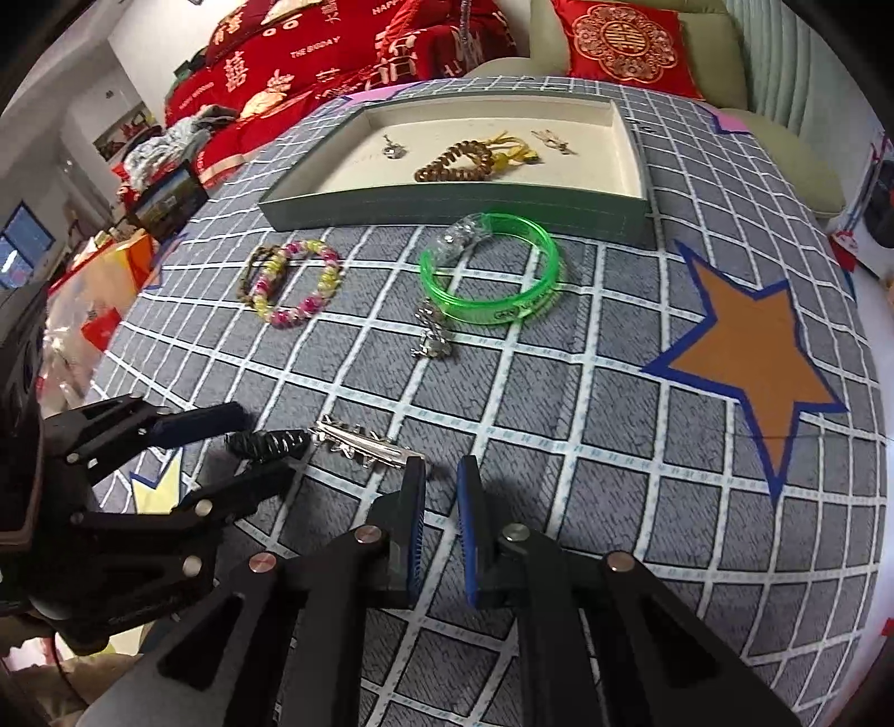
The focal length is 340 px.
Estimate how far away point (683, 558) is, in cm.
10.1
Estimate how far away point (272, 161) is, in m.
0.378
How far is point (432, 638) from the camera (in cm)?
11.1
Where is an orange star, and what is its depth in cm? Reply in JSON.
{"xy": [731, 341], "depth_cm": 13.5}
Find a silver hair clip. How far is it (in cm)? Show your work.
Location: (361, 445)
Edge pixels: (359, 462), (373, 432)
Size in the image = √((373 - 359)² + (462 - 432)²) = 33 px
Actual size ≈ 1.6 cm
Depth = focal length × actual size / size in the image = 340 × 1.6 / 33 = 16.5 cm
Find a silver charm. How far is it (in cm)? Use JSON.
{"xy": [392, 150], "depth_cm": 27.5}
